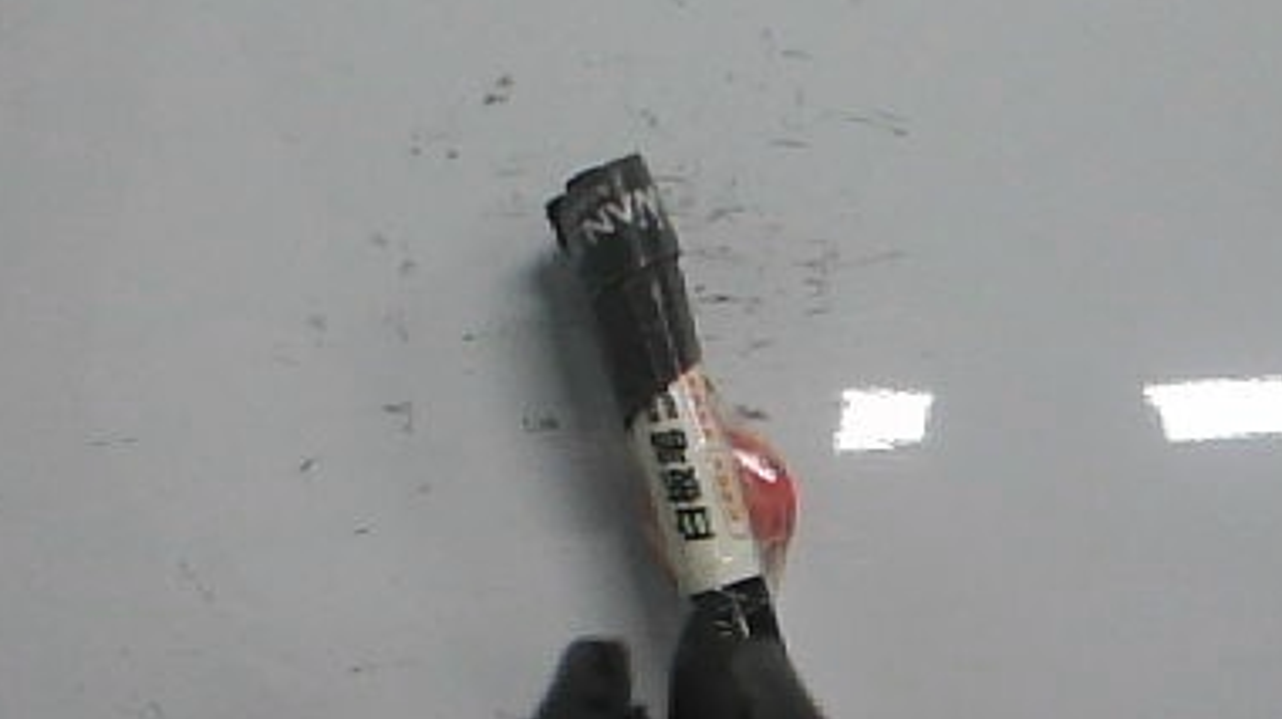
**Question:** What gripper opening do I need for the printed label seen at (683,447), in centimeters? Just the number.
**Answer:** 1.6

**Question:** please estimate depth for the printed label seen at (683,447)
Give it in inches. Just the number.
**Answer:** 11.5

